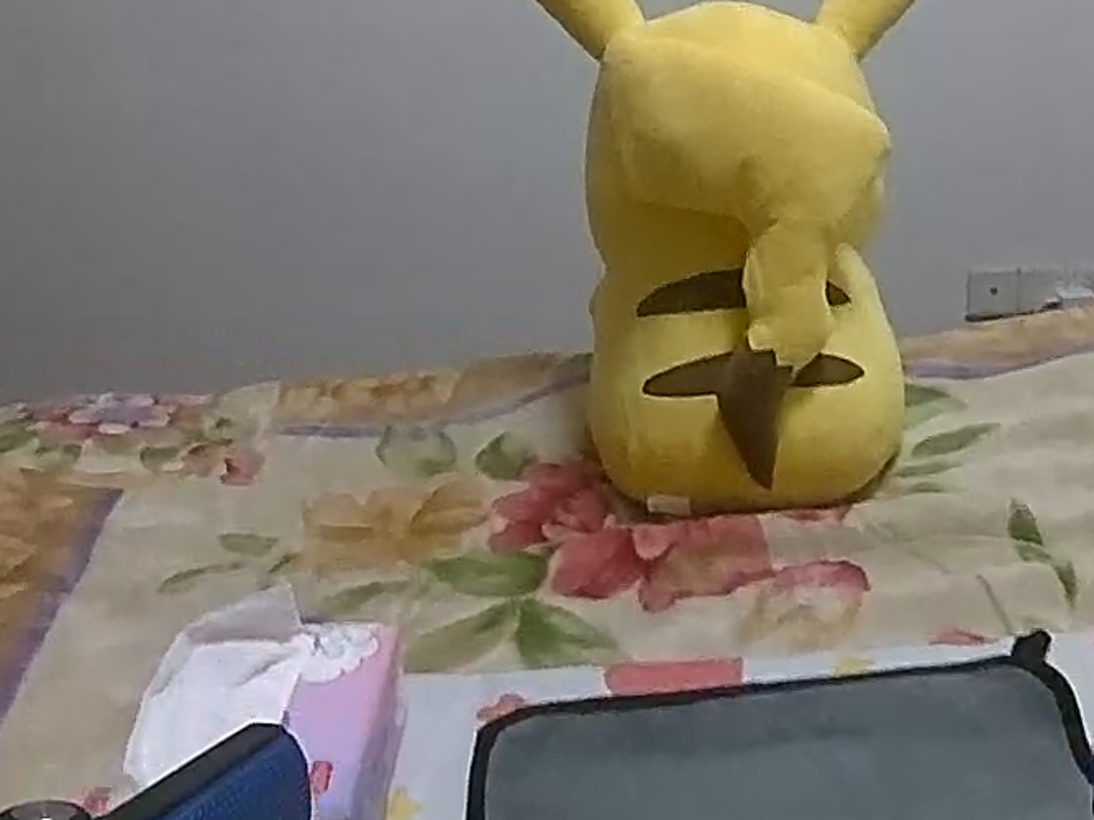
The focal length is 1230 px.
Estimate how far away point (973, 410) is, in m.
1.03
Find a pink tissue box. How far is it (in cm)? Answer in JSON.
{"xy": [348, 720], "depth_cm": 53.3}
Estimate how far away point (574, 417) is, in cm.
102.9
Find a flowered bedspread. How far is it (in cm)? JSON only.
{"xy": [438, 505], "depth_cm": 91.6}
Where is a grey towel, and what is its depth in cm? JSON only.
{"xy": [776, 817], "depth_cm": 53.3}
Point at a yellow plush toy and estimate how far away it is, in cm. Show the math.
Pixel: (740, 335)
Opposite edges: (721, 3), (731, 509)
Apparent size = sqrt((731 - 721)^2 + (509 - 3)^2) = 506 px
Actual size: about 36.1 cm
Distance from the camera = focal length * actual size / apparent size = 1230 * 36.1 / 506 = 87.8 cm
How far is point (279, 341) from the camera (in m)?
1.85
